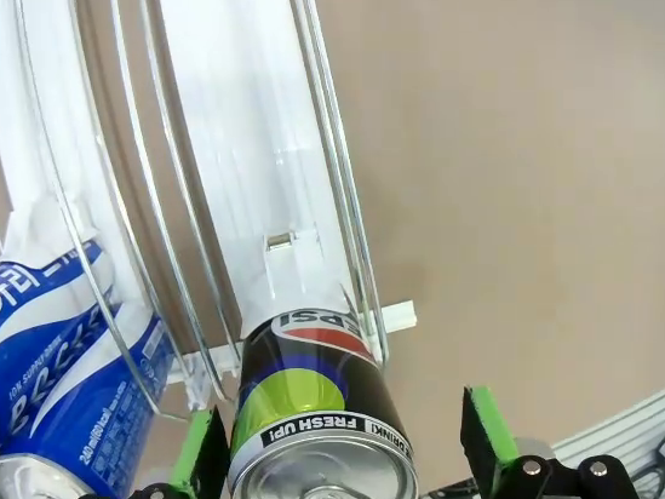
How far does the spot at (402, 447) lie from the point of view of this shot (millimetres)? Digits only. 109
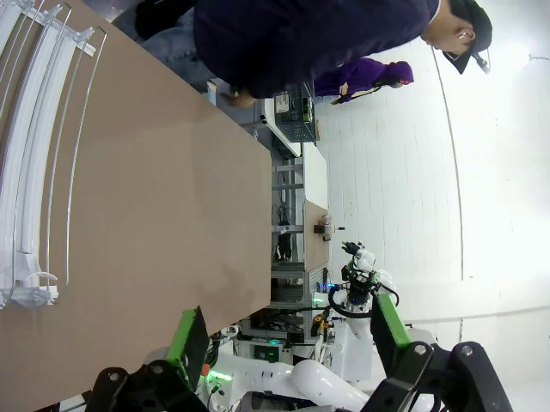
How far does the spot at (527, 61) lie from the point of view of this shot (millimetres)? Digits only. 3318
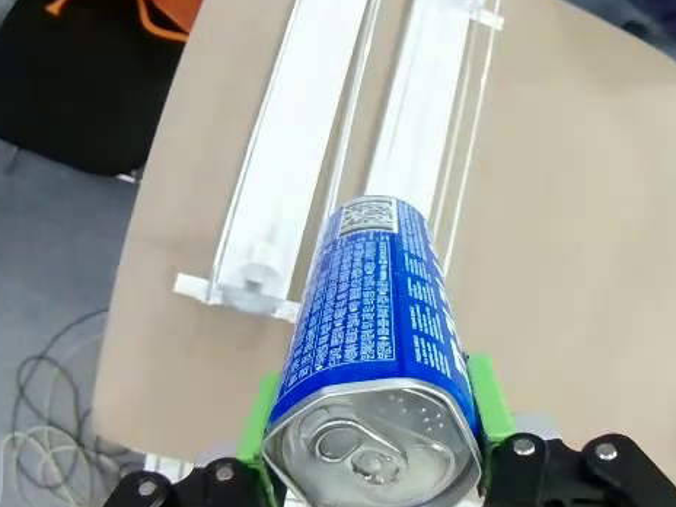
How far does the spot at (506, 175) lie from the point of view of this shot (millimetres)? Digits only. 536
